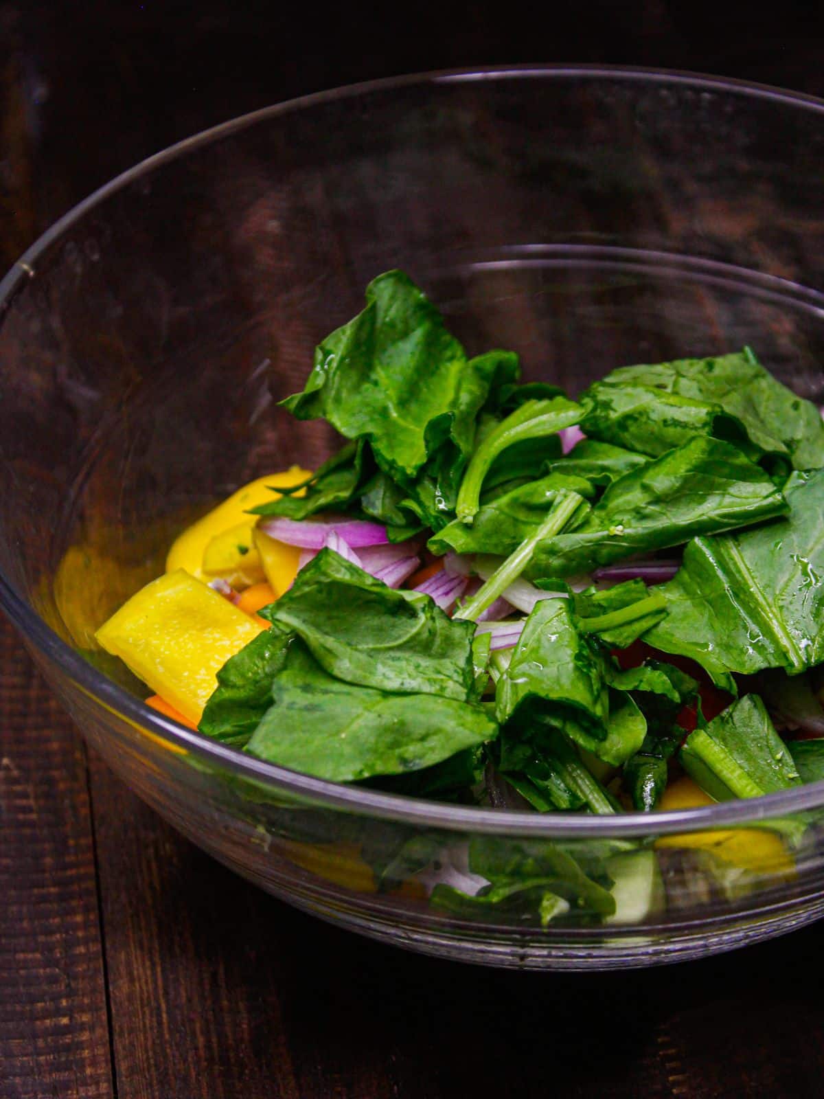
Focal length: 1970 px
<question>Is the sliced red onion at [322, 530] small enough across to fit a 20mm opening?
A: Yes
B: No</question>
<answer>A: Yes</answer>
<question>How wide does the spinach stem at [521, 556] measure?</question>
<answer>4mm.</answer>
<question>Give the depth of the baby spinach leaf at [664, 508] relative to the camera.
A: 468mm
B: 4244mm
C: 976mm
D: 2035mm</question>
<answer>A: 468mm</answer>
